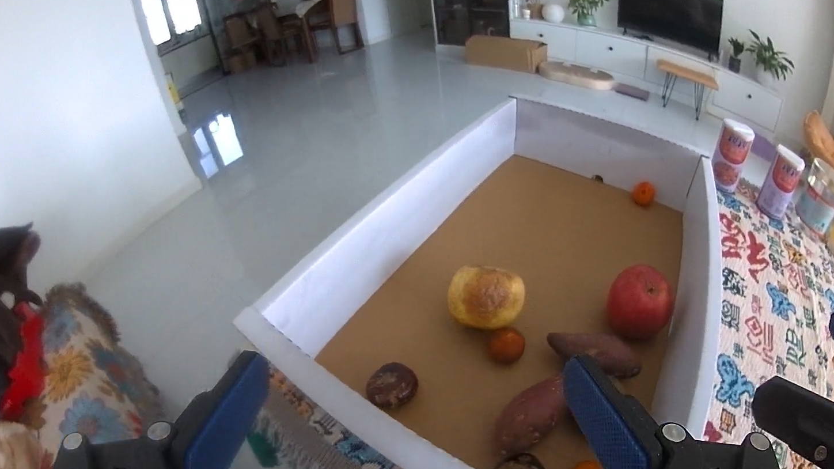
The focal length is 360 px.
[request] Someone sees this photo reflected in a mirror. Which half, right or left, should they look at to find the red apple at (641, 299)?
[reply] Left
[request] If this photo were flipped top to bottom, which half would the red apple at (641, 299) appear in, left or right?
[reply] Right
